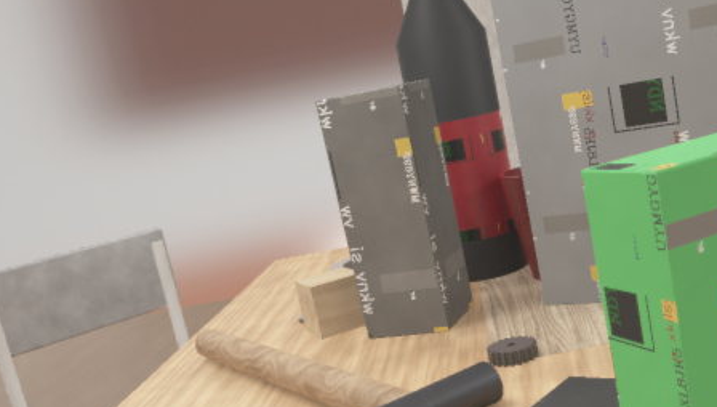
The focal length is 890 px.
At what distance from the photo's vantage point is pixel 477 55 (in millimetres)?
830

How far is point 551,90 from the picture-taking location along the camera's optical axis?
2.210ft

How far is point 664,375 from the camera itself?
27.9cm

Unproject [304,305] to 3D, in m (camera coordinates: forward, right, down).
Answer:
(0.793, -0.047, 0.090)

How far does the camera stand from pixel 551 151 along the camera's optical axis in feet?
2.245

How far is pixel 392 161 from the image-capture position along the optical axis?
695mm

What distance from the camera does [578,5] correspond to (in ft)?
2.126

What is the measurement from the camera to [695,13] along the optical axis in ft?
1.979

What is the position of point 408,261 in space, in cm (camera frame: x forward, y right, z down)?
(70.7, 4.0, 4.6)

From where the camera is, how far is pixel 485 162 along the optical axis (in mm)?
836

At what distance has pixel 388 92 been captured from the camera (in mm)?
686
